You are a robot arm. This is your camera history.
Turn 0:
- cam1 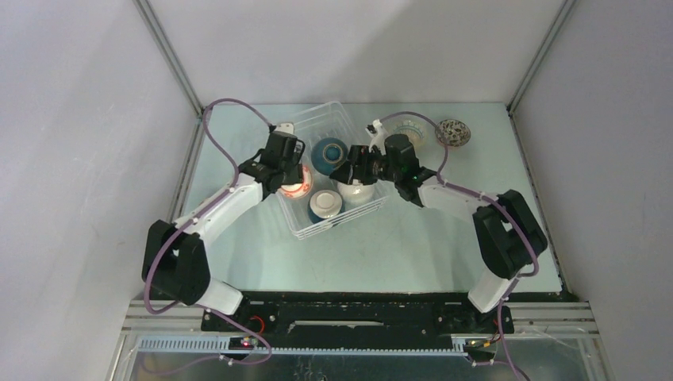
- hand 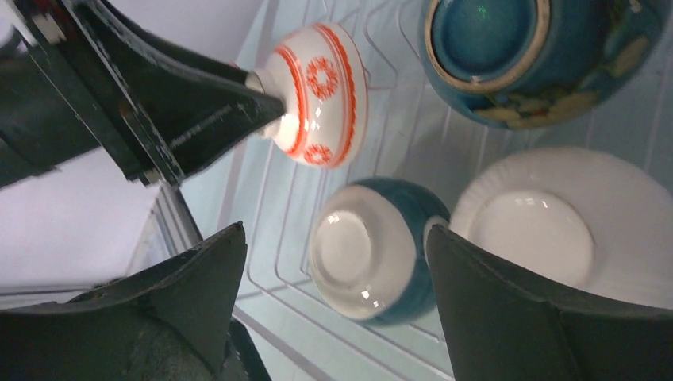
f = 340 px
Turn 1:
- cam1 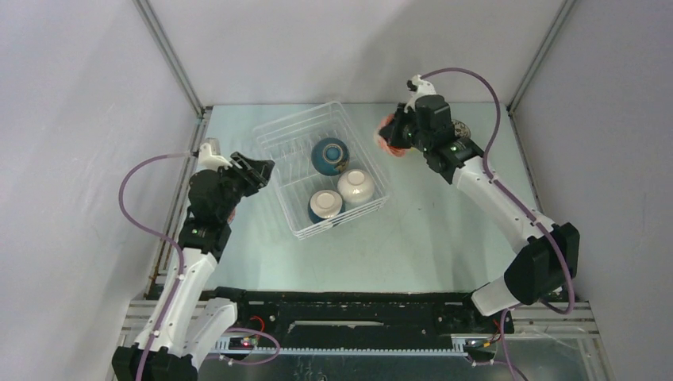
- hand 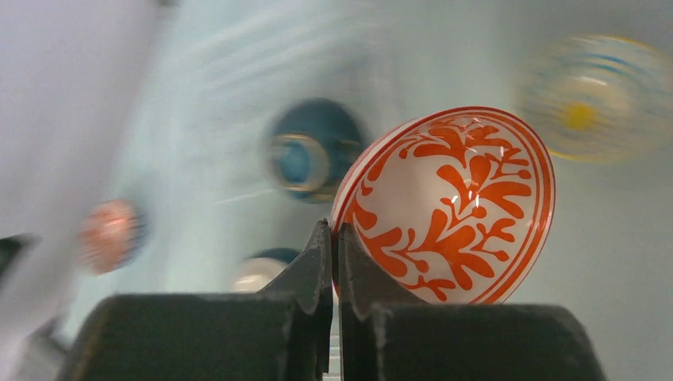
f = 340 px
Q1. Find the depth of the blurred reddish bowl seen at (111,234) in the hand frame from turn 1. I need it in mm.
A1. ~565 mm.

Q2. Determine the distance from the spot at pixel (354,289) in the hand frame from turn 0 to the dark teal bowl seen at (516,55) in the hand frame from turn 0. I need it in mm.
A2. ~162 mm.

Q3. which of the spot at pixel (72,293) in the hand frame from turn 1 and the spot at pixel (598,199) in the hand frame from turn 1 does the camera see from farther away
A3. The spot at pixel (72,293) in the hand frame from turn 1.

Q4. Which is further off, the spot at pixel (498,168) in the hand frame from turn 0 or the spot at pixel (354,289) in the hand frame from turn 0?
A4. The spot at pixel (354,289) in the hand frame from turn 0.

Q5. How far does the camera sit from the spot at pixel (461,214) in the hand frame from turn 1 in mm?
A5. ~183 mm.

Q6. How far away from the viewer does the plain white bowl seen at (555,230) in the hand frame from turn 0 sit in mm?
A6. ~149 mm.

